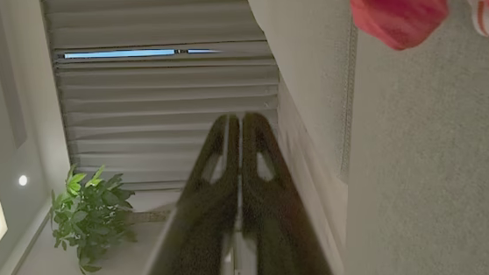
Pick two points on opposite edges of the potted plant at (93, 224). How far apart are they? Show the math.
True size: about 74.2 cm
Opposite edges: (91, 177), (96, 271)
Size in the image = sqrt((96 - 91)^2 + (271 - 177)^2) = 94 px
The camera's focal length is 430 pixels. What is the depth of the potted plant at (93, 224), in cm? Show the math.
Distance from the camera = focal length * true size / size in the image = 430 * 74.2 / 94 = 339.4 cm
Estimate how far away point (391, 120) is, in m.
0.290
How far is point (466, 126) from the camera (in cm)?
20.2
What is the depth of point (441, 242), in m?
0.227
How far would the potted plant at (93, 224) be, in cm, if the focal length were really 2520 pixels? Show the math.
Distance from the camera = focal length * true size / size in the image = 2520 * 74.2 / 94 = 1989.2 cm
